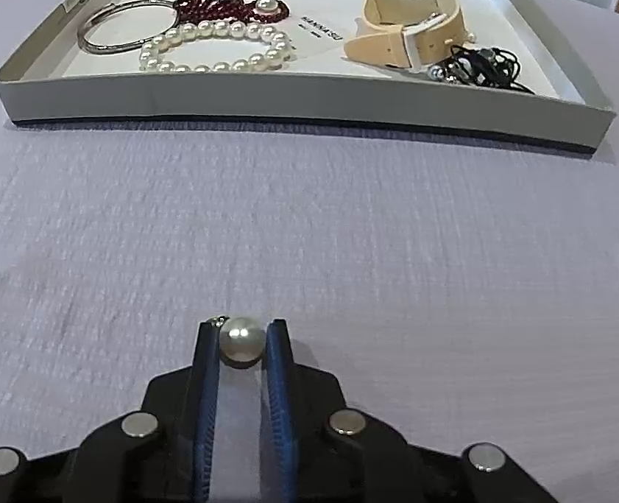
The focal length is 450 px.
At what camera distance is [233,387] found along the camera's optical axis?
124 millimetres

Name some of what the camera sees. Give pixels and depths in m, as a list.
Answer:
- little pearl (241, 341): 0.125 m
- tablecloth (22, 259): 0.144 m
- cloth-covered desk (391, 223): 0.163 m

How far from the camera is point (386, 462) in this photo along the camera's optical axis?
71mm

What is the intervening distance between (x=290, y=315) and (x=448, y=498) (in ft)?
0.26

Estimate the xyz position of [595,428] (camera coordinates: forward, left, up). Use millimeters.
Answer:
(119, -95, -58)

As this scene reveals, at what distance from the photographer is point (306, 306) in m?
0.14

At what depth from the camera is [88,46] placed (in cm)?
22.5

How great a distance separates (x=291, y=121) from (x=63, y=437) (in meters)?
0.15

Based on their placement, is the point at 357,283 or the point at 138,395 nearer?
the point at 138,395

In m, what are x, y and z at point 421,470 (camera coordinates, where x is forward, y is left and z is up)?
(0.075, -0.022, -0.040)

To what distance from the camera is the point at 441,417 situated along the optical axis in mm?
122

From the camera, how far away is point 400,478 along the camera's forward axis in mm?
67

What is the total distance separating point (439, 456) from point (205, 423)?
4.6 cm

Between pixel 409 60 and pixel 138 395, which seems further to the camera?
pixel 409 60

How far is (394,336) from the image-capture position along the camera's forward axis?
0.14 metres

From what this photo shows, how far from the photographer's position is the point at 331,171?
17.7 centimetres

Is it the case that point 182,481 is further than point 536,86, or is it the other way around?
point 536,86

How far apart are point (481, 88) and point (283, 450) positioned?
15.6 centimetres
